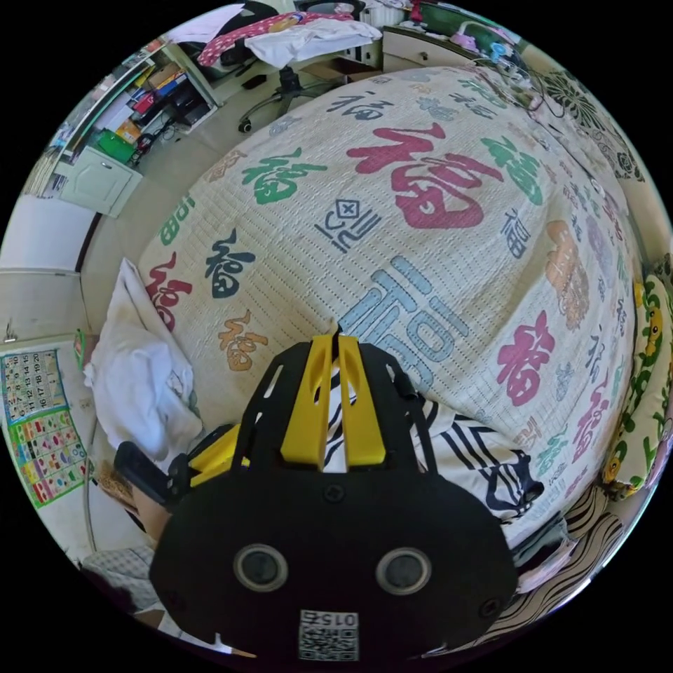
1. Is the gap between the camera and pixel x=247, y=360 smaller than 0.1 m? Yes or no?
No.
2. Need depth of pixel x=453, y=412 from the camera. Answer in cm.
Roughly 20.2 cm.
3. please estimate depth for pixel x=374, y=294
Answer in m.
Roughly 0.201 m.
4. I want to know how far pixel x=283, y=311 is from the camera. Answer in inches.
Roughly 8.3 in.
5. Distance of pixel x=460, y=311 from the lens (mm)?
Roughly 194 mm.
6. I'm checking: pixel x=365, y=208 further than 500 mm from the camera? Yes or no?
No.
